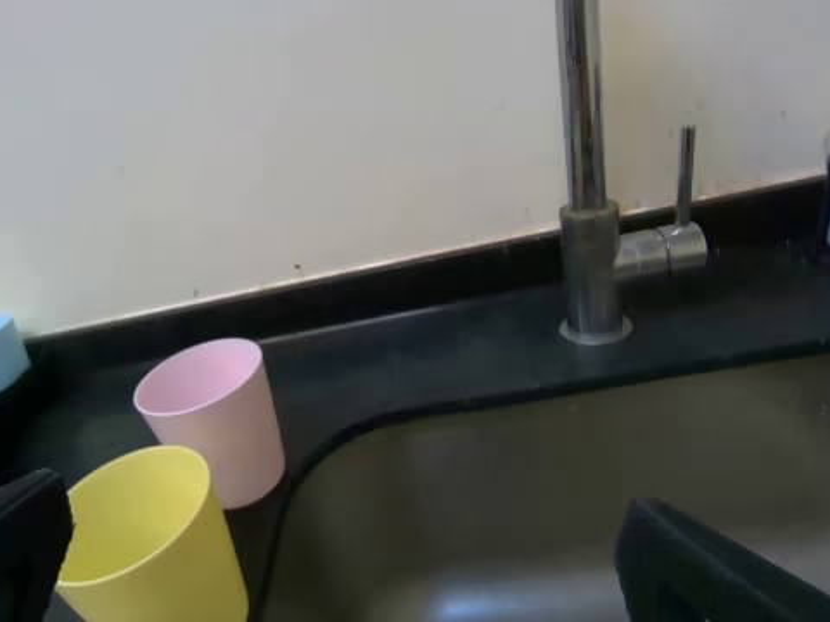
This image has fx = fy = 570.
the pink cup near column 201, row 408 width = 0.063 meters
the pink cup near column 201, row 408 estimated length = 0.099 meters
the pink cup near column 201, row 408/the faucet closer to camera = The pink cup
